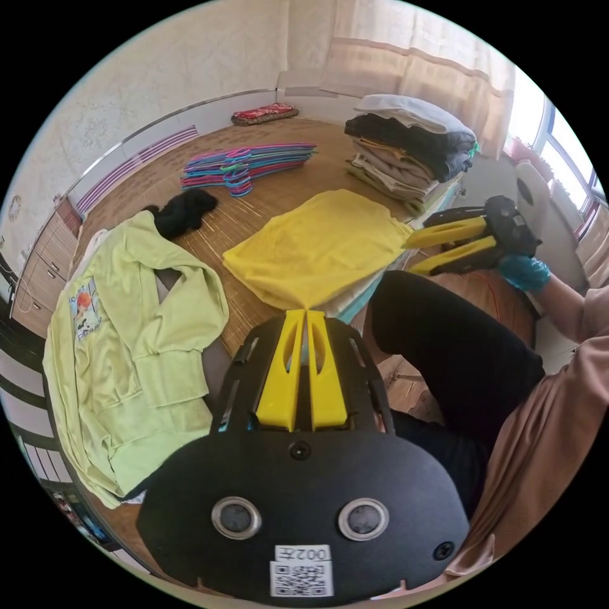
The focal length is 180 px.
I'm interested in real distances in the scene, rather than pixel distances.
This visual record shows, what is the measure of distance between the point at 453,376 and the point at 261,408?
0.326m

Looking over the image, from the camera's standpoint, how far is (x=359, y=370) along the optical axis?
0.257 ft

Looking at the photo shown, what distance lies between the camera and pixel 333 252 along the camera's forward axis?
12.78 inches

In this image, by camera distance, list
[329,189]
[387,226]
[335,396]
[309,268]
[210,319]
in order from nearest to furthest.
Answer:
1. [335,396]
2. [210,319]
3. [309,268]
4. [387,226]
5. [329,189]

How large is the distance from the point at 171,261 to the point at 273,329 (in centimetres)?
31.3

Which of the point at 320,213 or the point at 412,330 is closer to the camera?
the point at 412,330

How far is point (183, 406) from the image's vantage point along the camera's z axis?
17.2 centimetres

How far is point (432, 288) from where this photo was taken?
0.962 feet

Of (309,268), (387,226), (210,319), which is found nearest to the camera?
(210,319)

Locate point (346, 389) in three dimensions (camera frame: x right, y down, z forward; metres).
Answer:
(0.016, 0.034, 0.071)

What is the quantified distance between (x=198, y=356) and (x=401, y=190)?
64.0 cm

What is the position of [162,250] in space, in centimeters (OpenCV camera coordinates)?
(-29.4, -11.9, 28.0)

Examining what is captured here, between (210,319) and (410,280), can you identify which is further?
(410,280)

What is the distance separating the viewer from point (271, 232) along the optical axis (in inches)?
13.42

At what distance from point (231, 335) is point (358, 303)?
222mm

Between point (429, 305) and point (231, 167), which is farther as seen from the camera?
point (231, 167)

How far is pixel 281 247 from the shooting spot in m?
0.329

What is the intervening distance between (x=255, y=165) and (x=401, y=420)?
29.04 inches

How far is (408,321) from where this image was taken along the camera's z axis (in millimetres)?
312

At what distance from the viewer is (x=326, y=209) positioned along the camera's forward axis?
1.261 ft

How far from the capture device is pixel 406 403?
713 mm

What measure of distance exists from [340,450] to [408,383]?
915mm

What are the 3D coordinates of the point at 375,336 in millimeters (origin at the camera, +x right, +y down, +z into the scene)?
(163, 66, 414)
